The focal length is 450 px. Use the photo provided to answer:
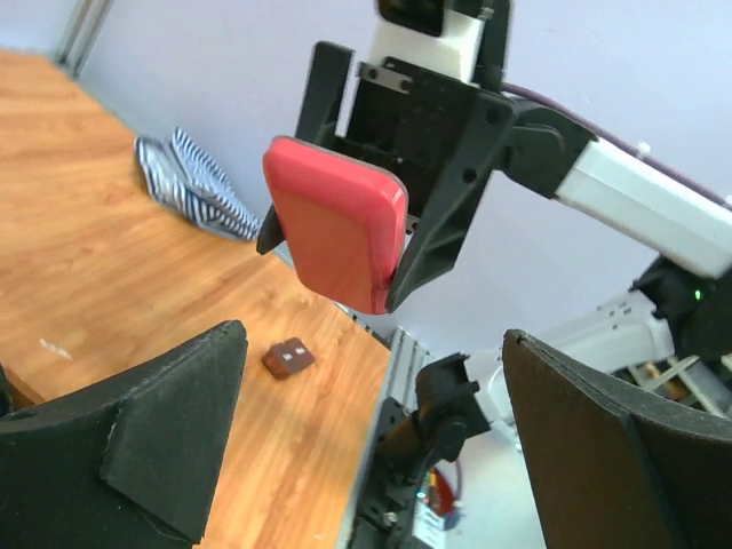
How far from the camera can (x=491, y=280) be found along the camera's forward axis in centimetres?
76.5

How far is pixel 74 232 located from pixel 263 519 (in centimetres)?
34.6

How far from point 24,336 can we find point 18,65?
479 millimetres

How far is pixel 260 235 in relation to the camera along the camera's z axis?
228 mm

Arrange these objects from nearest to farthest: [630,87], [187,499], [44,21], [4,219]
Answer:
[187,499] < [4,219] < [630,87] < [44,21]

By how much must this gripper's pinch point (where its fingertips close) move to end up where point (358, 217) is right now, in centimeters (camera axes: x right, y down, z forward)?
(-0.5, -4.3, 3.4)

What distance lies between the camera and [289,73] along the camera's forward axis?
710 millimetres

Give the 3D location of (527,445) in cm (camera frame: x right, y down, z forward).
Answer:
(4.3, 4.6, 12.3)

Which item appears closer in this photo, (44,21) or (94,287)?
(94,287)

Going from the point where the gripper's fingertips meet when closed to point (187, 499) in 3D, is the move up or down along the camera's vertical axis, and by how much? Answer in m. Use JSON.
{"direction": "down", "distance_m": 0.034}

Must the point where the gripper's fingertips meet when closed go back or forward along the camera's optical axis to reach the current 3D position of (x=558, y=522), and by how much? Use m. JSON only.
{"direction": "back", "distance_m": 0.047}

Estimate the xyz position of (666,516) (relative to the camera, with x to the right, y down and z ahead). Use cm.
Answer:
(4.3, 3.5, 6.4)

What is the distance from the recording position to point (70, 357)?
36.2 centimetres

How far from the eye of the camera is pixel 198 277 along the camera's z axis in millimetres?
546

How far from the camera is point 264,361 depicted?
0.512 m

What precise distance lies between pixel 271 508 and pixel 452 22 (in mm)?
393

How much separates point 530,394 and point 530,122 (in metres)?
0.246

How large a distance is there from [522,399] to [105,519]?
104 mm

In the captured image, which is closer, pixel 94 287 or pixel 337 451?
pixel 94 287

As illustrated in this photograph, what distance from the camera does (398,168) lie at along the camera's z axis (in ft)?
0.892

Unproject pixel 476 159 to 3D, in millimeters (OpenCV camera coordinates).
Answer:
(53, -61, 230)

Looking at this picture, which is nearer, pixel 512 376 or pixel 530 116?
pixel 512 376

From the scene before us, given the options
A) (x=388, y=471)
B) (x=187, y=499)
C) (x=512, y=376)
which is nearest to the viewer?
(x=187, y=499)

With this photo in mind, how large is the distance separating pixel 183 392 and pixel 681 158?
0.769 m

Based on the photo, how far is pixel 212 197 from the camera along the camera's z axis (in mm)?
612

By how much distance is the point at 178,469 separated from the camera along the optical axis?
0.330 ft

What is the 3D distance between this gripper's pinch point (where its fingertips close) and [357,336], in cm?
55.7
